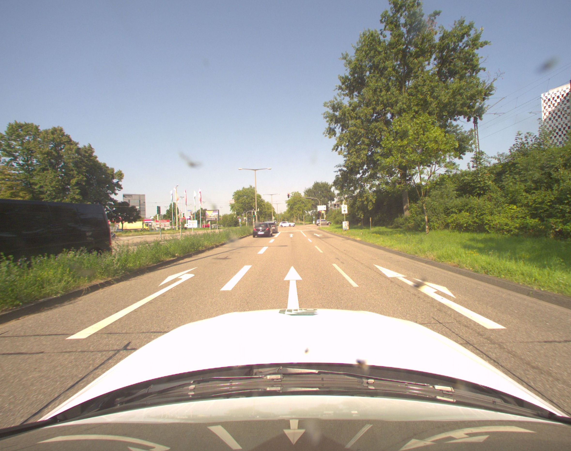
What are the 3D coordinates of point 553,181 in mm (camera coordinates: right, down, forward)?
(14039, -2288, 11633)

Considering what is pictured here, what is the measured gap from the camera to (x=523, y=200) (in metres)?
12.7

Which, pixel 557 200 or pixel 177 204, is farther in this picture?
pixel 177 204

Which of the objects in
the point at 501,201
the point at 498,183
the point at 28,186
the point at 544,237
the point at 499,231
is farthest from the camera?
the point at 28,186

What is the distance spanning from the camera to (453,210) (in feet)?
55.3

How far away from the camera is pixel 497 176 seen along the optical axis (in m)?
17.4

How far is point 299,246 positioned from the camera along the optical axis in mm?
14688

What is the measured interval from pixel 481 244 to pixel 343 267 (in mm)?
6916

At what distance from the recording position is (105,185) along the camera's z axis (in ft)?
199

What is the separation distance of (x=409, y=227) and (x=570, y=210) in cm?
1193

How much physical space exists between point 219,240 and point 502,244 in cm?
1430

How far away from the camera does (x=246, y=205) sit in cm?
7911

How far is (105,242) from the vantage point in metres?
8.62

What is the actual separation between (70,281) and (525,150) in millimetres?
23996

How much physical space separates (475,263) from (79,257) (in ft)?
33.6

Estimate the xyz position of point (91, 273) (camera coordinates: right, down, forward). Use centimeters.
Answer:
(-475, 115, 602)

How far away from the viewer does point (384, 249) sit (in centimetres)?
1132

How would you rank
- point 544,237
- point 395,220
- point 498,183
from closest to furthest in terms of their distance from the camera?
point 544,237
point 498,183
point 395,220

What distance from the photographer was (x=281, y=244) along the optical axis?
1603 centimetres

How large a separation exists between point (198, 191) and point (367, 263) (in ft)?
219

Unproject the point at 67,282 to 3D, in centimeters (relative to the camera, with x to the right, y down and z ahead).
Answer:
(-466, 119, 527)

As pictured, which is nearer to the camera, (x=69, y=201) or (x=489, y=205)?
(x=489, y=205)

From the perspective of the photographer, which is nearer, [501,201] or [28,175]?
[501,201]
